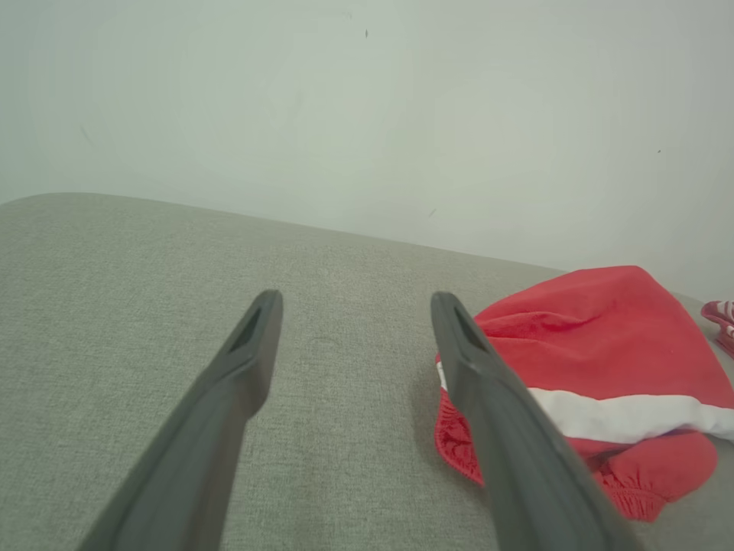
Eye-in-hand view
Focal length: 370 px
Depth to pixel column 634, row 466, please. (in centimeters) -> 21.1
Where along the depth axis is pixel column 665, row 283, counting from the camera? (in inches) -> 33.4
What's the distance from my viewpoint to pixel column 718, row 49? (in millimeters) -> 625
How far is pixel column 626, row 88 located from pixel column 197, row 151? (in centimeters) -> 72.6
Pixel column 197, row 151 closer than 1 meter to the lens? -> yes
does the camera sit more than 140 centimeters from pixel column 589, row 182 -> no
